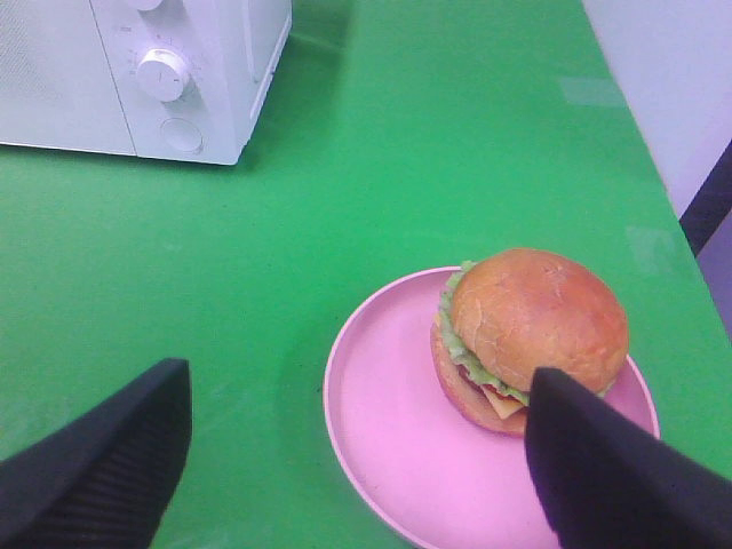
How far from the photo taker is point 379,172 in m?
0.54

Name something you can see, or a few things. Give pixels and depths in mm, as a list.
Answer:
- burger (528, 332): 311 mm
- round pink plate (389, 439): 366 mm

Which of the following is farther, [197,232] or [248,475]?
[197,232]

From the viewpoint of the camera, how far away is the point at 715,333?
43.7 cm

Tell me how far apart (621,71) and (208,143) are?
1.564ft

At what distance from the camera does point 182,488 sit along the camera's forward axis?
34.6 cm

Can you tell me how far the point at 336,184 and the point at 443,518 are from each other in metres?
0.30

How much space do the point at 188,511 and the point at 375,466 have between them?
0.11 metres

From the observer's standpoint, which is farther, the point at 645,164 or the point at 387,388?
the point at 645,164

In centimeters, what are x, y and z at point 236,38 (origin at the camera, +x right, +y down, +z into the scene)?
(-10.6, -17.5, 46.7)

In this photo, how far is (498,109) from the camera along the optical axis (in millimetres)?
617

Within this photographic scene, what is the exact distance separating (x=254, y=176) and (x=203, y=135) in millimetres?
60

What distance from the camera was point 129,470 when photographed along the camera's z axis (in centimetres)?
8.3

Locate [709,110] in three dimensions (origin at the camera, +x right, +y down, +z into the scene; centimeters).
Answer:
(30.2, -12.6, 50.9)

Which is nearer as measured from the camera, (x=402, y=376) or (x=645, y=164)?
(x=402, y=376)

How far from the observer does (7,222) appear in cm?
48.0

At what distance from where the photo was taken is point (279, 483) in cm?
35.0

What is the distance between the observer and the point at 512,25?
739mm
